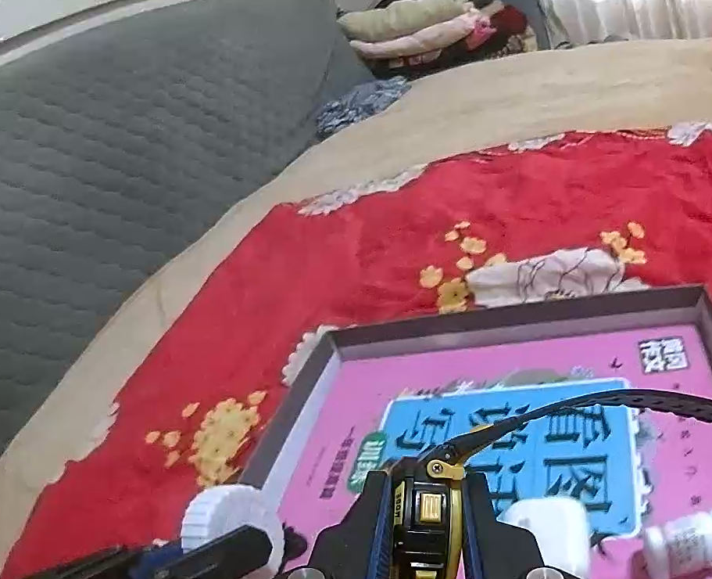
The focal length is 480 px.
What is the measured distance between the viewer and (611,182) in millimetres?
491

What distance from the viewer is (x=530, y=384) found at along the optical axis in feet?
0.984

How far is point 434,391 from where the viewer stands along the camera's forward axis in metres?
0.334

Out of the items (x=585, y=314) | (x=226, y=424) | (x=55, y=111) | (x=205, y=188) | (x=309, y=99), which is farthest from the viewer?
(x=309, y=99)

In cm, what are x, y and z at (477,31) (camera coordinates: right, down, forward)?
(43.0, -102.9, 166.3)

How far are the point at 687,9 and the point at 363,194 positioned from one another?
246.6cm

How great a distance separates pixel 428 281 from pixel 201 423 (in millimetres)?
250

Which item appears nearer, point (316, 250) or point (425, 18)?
point (316, 250)

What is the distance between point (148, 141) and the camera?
94.5 cm

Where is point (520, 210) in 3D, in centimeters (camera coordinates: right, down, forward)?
(17.3, -8.8, 49.1)

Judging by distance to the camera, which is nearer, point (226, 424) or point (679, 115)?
point (226, 424)

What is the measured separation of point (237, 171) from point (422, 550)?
3.782ft

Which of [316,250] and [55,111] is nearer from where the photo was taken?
[316,250]

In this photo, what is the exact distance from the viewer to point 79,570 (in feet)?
0.550

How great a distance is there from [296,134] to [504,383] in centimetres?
120.4

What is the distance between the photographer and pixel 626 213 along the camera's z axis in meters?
0.422

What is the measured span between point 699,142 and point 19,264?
1.005 m

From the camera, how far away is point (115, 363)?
2.045 ft

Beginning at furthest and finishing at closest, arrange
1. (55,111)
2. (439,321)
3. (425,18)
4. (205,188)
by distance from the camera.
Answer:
(425,18) > (205,188) > (55,111) > (439,321)

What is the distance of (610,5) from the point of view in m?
2.046

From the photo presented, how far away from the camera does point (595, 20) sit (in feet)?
7.014

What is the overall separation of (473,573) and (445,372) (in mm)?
274

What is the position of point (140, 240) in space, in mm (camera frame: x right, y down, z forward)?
(-427, -107, 887)
